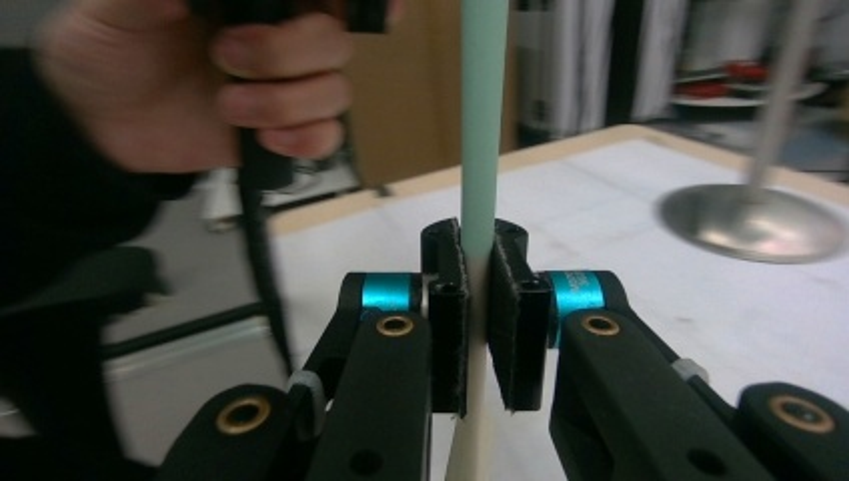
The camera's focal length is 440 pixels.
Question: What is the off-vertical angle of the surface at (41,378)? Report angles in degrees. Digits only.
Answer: 2

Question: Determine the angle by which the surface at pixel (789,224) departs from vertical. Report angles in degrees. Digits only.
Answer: 80

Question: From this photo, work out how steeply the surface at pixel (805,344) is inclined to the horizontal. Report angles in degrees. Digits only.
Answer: 0

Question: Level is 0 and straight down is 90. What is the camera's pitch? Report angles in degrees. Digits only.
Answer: 30

